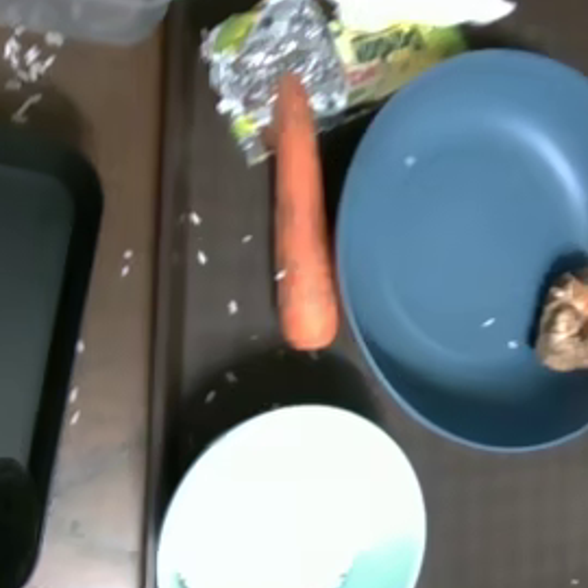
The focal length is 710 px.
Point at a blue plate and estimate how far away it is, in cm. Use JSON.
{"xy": [504, 190], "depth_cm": 40.7}
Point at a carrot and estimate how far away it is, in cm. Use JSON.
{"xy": [301, 214], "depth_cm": 26.7}
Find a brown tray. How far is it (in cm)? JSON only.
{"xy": [528, 508], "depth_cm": 40.5}
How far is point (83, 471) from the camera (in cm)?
31.3
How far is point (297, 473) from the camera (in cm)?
32.8
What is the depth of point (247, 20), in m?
0.318
